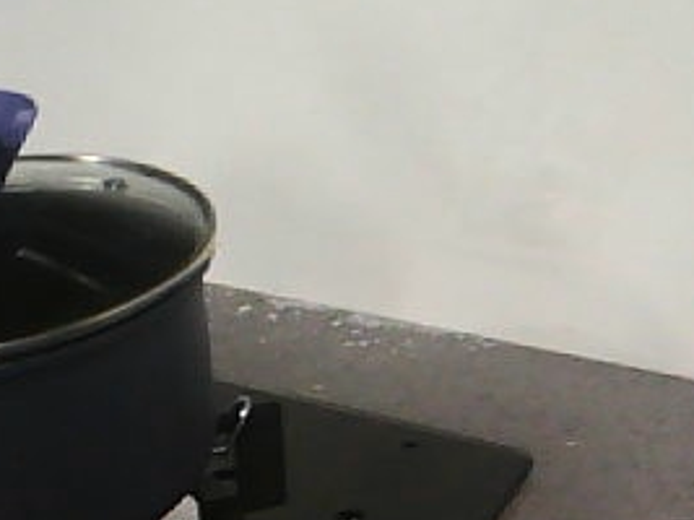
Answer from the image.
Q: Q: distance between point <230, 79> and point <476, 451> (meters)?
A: 0.241 meters.
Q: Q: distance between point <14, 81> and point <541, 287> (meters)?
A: 0.329 meters.
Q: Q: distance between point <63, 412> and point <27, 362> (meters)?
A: 0.022 meters.
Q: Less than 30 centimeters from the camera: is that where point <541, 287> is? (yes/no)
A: No.
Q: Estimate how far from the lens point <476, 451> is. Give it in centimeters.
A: 56.0 centimeters.
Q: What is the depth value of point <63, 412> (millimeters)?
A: 386 millimeters.
